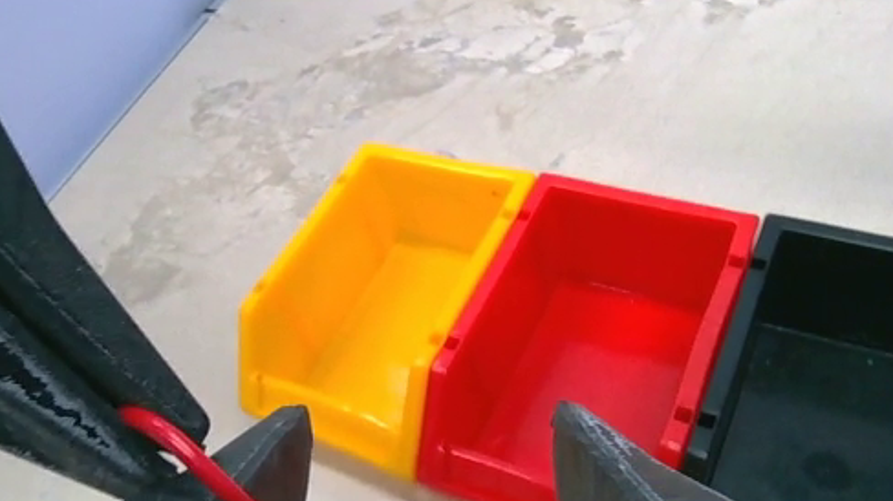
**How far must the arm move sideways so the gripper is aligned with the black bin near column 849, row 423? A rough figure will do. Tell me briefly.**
Roughly 21 cm right.

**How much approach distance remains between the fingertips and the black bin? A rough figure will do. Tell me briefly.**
Roughly 12 cm ahead of the tips.

